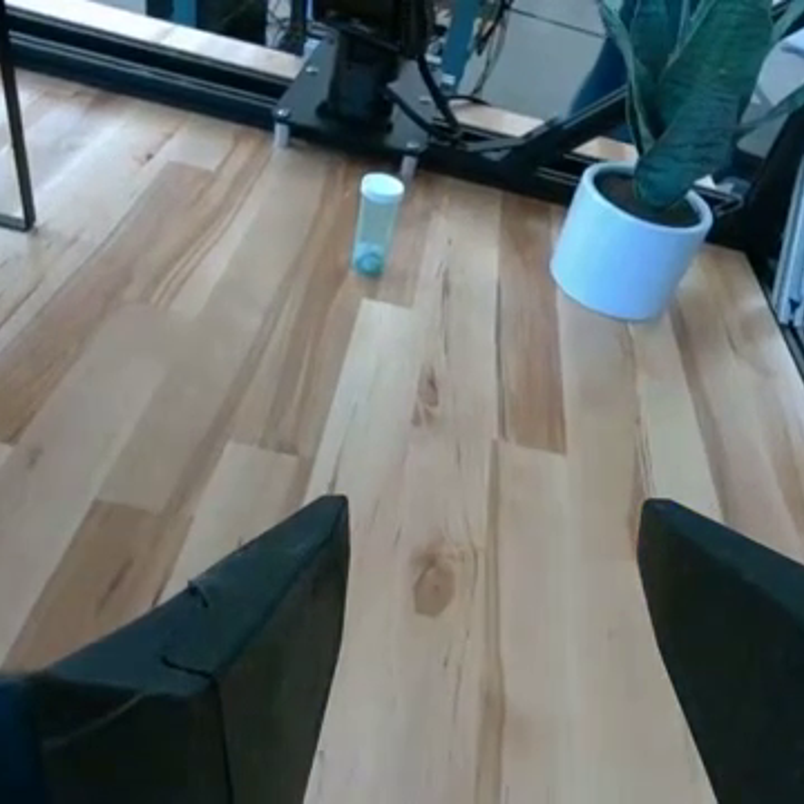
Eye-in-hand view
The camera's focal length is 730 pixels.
Along where the gripper points, the separation between its tips and the potted plant is 14.3 inches.
Compared with the jaws, the potted plant is off to the right.
To be aimed dead at the potted plant, I should move in my camera view up.
